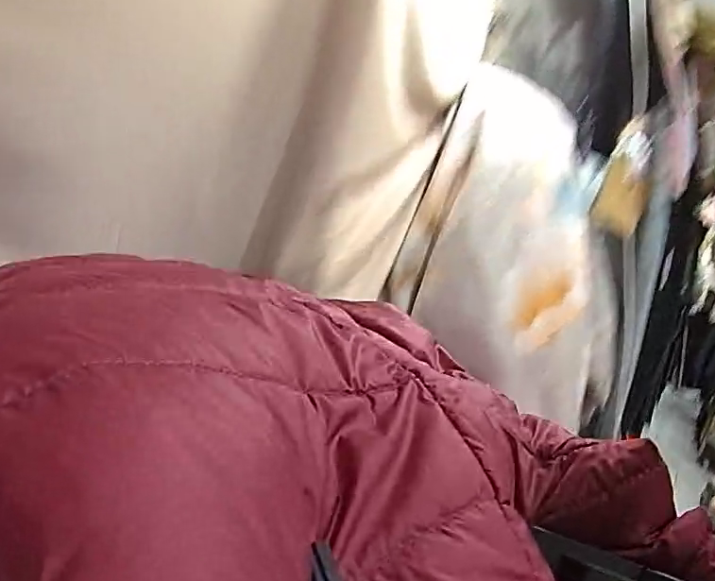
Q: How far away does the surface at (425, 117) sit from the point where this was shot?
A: Approximately 0.870 m.
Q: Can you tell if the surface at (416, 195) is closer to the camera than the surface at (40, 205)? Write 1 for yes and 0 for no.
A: 0
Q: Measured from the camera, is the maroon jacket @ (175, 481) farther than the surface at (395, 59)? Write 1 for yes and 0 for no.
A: 0
